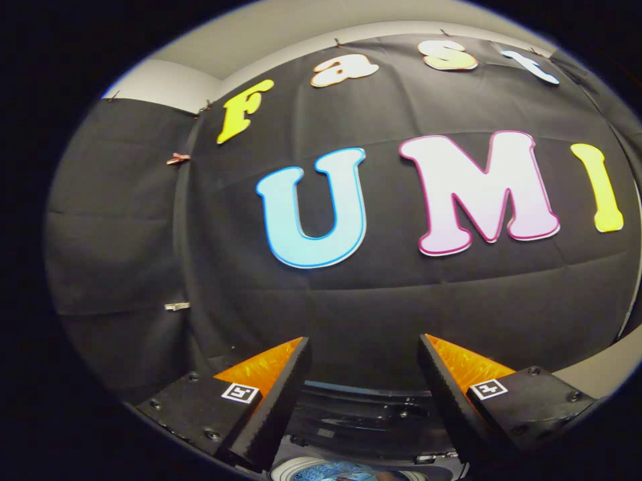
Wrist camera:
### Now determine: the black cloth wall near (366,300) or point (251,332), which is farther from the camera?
Point (251,332).

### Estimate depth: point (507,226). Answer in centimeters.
32.0 centimeters.

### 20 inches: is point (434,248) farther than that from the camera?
Nope.

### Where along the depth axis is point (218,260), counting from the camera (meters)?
0.670 meters.

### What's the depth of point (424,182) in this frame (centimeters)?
40.3 centimeters.

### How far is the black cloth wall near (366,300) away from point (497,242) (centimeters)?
31.4 centimeters.

